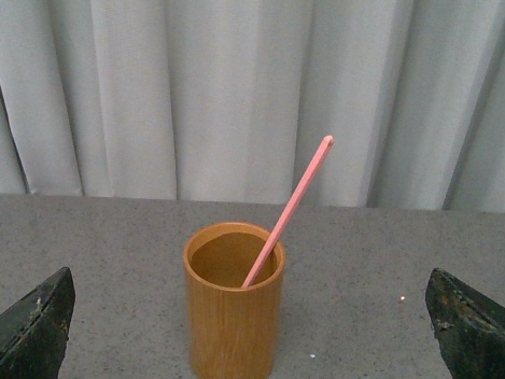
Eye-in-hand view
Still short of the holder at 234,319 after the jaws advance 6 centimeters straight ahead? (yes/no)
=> Yes
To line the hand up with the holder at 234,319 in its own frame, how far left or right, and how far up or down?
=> Right: 1.2 centimeters / down: 18.3 centimeters
